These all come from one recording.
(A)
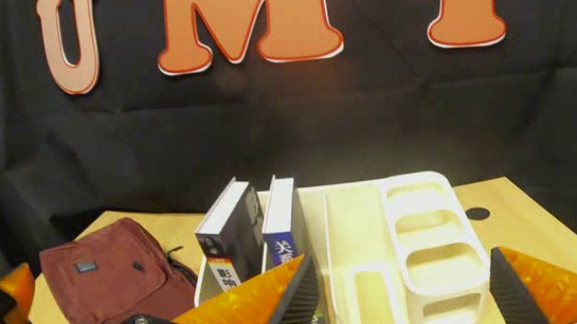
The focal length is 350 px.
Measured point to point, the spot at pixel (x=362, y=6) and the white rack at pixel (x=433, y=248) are 48.1 centimetres apart.
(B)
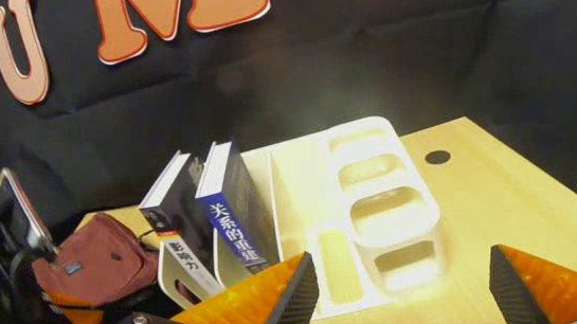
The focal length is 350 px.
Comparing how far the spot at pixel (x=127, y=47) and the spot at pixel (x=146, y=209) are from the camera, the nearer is the spot at pixel (x=146, y=209).
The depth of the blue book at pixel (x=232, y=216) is 36.8 centimetres.
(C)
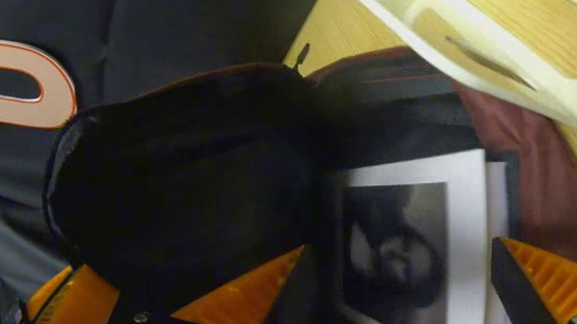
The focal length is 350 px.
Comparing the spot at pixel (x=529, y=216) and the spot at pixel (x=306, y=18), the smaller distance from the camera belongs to the spot at pixel (x=529, y=216).
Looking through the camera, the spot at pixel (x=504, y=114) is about 15.1 centimetres away.
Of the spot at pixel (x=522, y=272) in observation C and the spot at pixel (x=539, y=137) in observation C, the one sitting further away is the spot at pixel (x=539, y=137) in observation C.
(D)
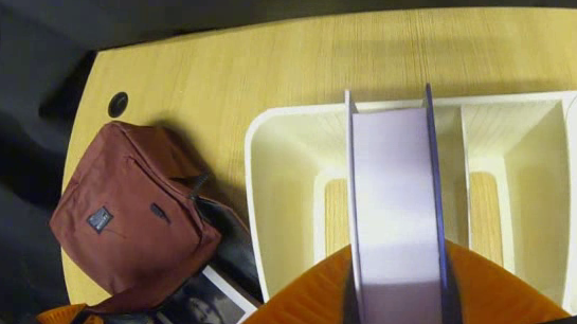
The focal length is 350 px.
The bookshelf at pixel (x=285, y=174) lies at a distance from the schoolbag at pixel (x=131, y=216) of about 24.5 centimetres.
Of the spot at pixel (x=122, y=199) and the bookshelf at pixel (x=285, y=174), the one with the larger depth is the spot at pixel (x=122, y=199).
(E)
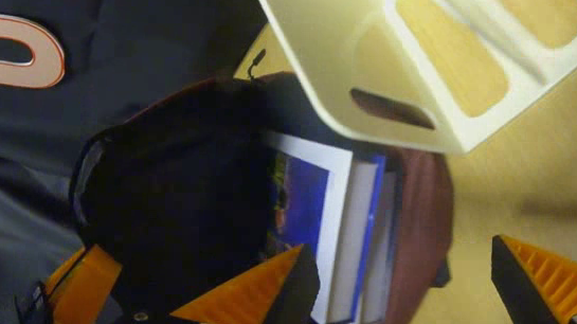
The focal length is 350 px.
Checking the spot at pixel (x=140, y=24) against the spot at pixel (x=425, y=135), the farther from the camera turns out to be the spot at pixel (x=140, y=24).
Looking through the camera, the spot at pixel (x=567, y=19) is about 14.8 centimetres away.
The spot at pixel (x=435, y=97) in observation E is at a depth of 24.2 centimetres.
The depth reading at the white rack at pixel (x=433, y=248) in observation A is 36.8 centimetres.
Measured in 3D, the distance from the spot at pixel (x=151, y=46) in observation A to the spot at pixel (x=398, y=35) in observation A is 50.2 centimetres.
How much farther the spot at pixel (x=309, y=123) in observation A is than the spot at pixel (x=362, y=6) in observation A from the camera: 12.9 centimetres.
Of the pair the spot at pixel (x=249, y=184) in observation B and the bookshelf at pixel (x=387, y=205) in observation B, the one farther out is the spot at pixel (x=249, y=184) in observation B.
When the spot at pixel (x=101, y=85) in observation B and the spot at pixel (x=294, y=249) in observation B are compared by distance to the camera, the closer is the spot at pixel (x=294, y=249) in observation B.
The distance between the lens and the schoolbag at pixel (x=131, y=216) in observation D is 42.0 centimetres.
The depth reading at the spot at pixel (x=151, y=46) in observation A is 62.7 centimetres.
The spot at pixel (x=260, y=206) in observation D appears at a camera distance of 27.3 centimetres.
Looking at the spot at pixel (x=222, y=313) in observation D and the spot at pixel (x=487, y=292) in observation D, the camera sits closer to the spot at pixel (x=487, y=292) in observation D.
